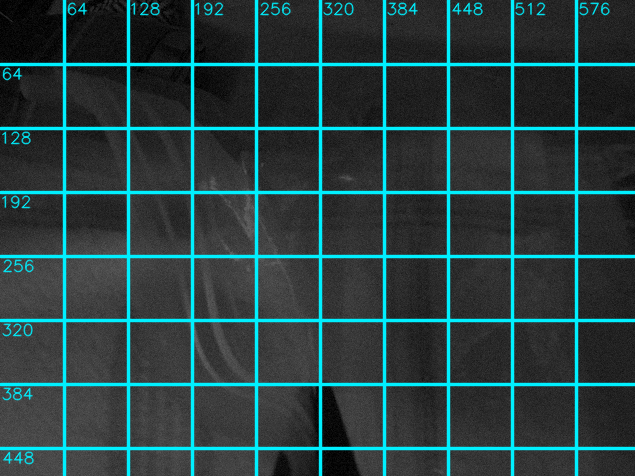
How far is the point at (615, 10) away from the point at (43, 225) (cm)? 41.4
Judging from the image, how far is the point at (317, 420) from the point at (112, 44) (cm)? 37.2
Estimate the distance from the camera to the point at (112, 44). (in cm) 29.5
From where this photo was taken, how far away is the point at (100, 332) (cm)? 9.1
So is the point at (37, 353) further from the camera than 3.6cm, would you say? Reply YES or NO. YES
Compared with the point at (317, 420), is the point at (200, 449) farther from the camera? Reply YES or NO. YES
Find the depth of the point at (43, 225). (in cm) 8.6
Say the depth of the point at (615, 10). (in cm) 26.9
